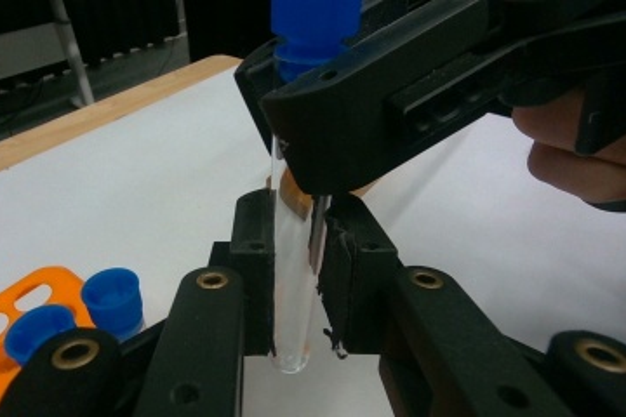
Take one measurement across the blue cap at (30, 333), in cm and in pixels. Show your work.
Actual span ≈ 1.8 cm
Opposite edges: (6, 352), (66, 308)
Span in pixels = √((66 - 6)² + (352 - 308)²) = 74 px
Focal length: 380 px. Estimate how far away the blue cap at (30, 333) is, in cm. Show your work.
Depth = focal length × actual span / span in pixels = 380 × 1.8 / 74 = 9.2 cm
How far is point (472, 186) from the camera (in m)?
0.341
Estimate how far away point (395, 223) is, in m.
0.303
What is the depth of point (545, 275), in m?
0.264
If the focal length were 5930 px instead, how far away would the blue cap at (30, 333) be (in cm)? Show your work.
Depth = focal length × actual span / span in pixels = 5930 × 1.8 / 74 = 144.2 cm
